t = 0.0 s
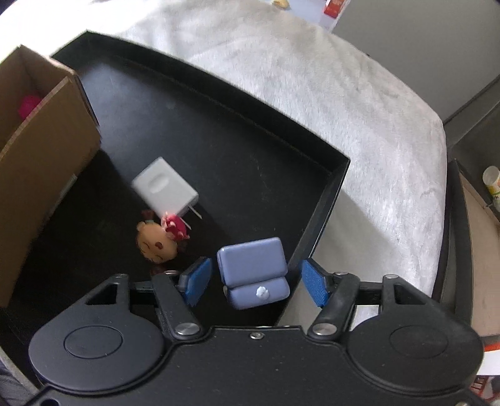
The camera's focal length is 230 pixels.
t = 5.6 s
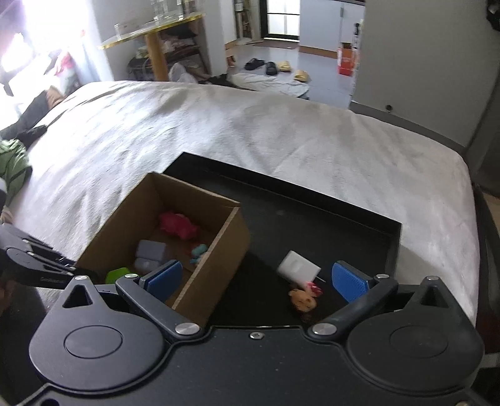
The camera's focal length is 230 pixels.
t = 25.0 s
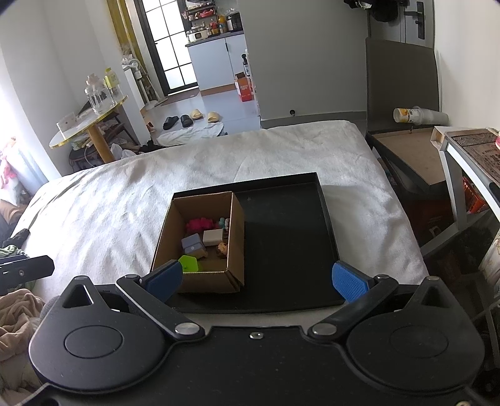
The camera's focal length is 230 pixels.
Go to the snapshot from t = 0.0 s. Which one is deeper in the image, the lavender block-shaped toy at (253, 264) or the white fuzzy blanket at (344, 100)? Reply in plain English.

The white fuzzy blanket, it's more distant.

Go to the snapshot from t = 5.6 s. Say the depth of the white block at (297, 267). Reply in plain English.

Maybe 0.304m.

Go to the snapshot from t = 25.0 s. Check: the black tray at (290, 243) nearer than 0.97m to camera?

Yes.

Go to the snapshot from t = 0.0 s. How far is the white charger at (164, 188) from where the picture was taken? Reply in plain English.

About 0.180m.

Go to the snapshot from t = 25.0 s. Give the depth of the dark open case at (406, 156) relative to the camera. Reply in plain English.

Around 0.678m.

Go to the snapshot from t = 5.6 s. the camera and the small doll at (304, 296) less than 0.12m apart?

No.

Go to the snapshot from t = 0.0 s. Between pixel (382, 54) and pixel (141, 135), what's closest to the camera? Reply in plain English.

I'd say pixel (141, 135).

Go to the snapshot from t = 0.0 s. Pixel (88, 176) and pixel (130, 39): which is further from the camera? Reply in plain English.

pixel (130, 39)

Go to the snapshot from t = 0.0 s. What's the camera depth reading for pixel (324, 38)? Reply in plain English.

Depth: 0.374m.

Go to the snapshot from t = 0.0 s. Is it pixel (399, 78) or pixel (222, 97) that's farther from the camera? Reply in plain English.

Looks like pixel (399, 78).

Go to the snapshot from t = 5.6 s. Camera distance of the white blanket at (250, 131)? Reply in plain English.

Roughly 0.546m from the viewpoint.

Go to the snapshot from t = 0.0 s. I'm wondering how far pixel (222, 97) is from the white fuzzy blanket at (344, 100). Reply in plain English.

About 0.192m, straight-line.

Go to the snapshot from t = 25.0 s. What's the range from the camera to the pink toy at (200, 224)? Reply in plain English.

0.557m from the camera.

